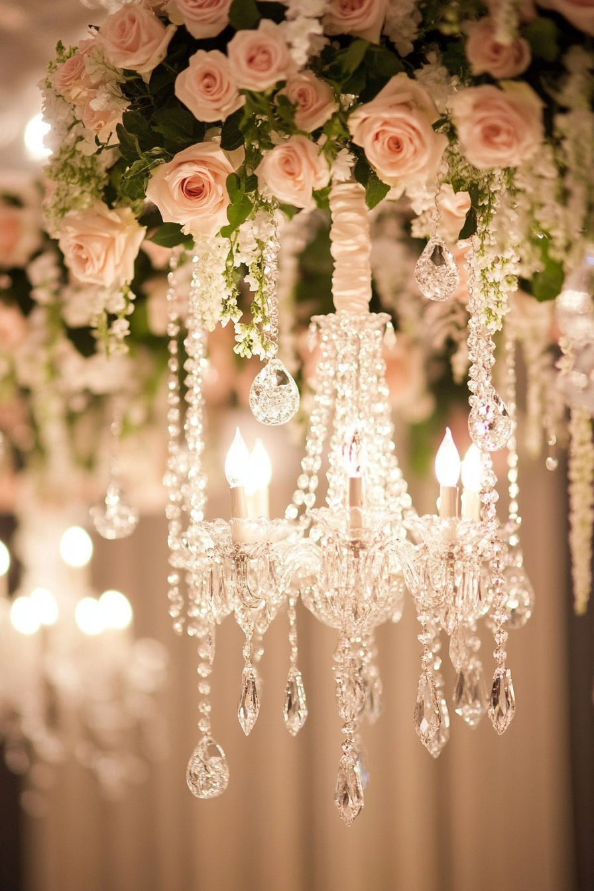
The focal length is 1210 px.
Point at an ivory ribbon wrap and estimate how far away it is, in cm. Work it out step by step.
Location: (350, 248)
Opposite edges: (347, 183), (353, 312)
Apparent span = sqrt((353 - 347)^2 + (312 - 183)^2) = 129 px
Actual span ≈ 11.3 cm
Depth = focal length * actual span / apparent span = 1210 * 11.3 / 129 = 106.0 cm
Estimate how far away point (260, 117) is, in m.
0.984
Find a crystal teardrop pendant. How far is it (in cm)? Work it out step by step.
Location: (349, 789)
Opposite edges: (349, 753), (349, 825)
Apparent span = 825 - 753 = 72 px
Actual span ≈ 6.1 cm
Depth = focal length * actual span / apparent span = 1210 * 6.1 / 72 = 102.5 cm
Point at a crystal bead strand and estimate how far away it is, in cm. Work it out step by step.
Location: (174, 445)
Opposite edges: (174, 250), (176, 632)
Apparent span = sqrt((176 - 174)^2 + (632 - 250)^2) = 382 px
Actual span ≈ 37.1 cm
Depth = focal length * actual span / apparent span = 1210 * 37.1 / 382 = 117.5 cm
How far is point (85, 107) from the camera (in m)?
1.043
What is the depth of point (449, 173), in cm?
101.4
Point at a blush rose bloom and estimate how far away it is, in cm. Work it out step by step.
Location: (399, 132)
Opposite edges: (388, 81), (410, 181)
Apparent span = sqrt((410 - 388)^2 + (181 - 81)^2) = 102 px
Actual span ≈ 8.0 cm
Depth = focal length * actual span / apparent span = 1210 * 8.0 / 102 = 94.9 cm
